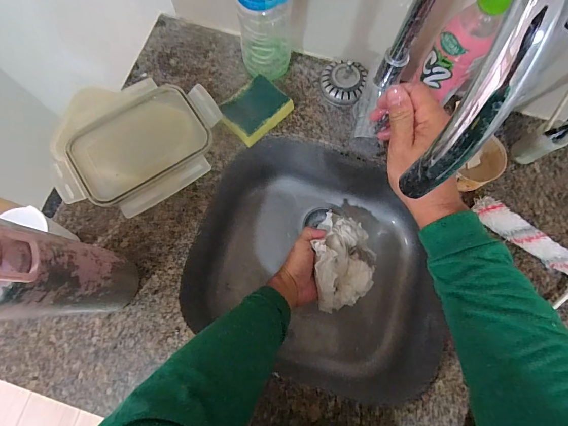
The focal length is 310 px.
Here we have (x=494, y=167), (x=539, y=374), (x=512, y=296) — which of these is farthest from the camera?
(x=494, y=167)

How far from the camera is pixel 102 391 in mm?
395

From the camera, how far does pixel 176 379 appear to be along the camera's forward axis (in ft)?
0.928

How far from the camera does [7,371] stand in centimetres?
40.0

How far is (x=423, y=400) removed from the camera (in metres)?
0.399

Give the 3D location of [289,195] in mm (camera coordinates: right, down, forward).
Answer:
(12, -38, 680)

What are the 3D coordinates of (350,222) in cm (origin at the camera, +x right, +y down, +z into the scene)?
(12.1, 1.7, 57.7)

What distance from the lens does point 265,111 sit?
0.474 metres

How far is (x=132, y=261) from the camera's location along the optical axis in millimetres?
442

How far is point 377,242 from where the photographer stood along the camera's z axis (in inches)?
26.67

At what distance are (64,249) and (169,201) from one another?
7.33 inches

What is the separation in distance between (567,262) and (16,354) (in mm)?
736

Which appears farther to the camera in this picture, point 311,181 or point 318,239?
point 311,181

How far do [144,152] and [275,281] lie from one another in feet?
0.849

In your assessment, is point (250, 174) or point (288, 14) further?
point (250, 174)

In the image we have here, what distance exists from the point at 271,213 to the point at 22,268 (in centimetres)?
47.1

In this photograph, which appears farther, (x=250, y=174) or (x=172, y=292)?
(x=250, y=174)

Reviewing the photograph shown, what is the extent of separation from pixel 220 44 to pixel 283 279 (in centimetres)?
41.1

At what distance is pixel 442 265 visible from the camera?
1.006 feet

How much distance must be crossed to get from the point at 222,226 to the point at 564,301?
544 mm

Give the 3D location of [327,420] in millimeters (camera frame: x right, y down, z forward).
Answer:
(54, 256, 389)

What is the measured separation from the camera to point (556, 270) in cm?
44.1

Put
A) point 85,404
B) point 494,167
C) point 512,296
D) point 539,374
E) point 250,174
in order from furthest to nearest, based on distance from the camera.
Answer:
point 250,174
point 494,167
point 85,404
point 512,296
point 539,374
